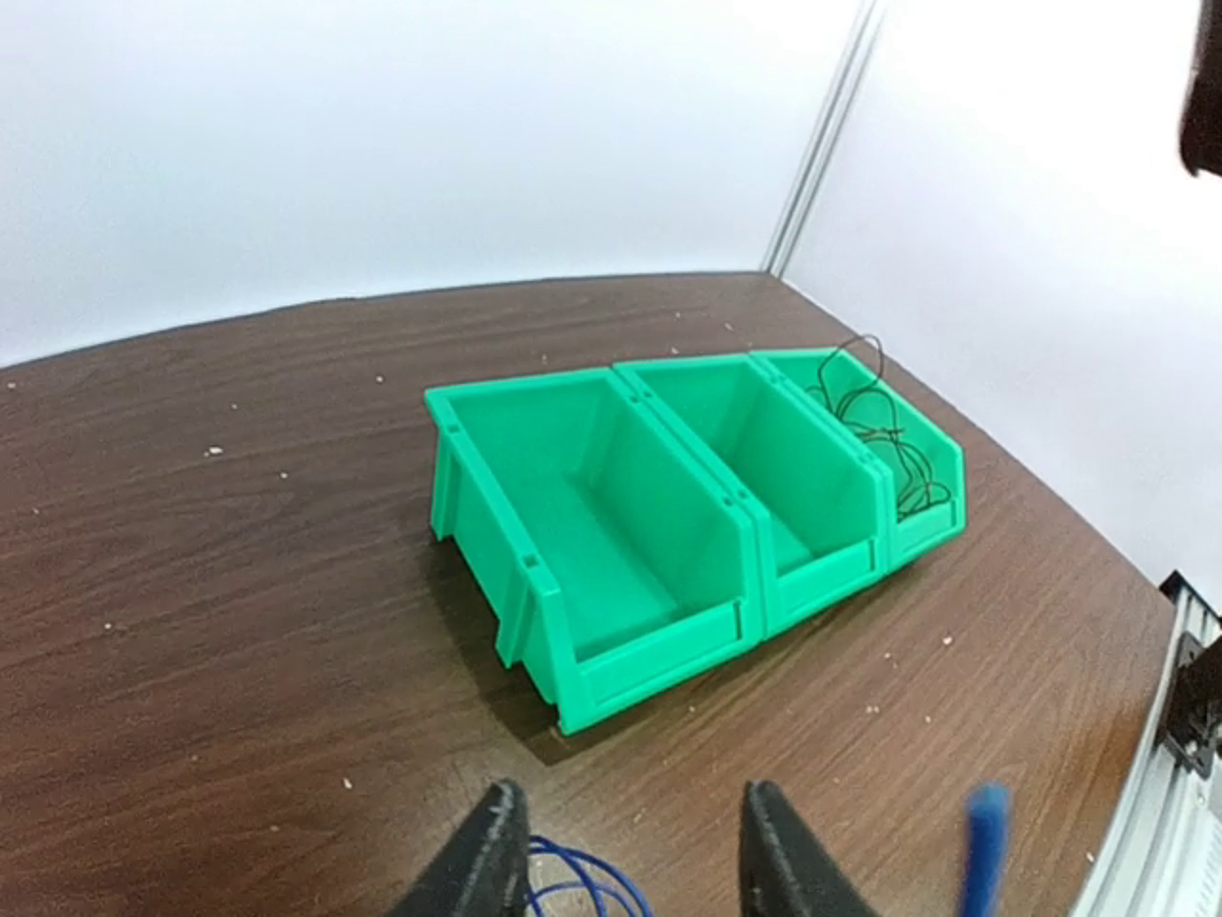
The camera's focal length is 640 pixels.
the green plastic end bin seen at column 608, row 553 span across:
13.1 centimeters
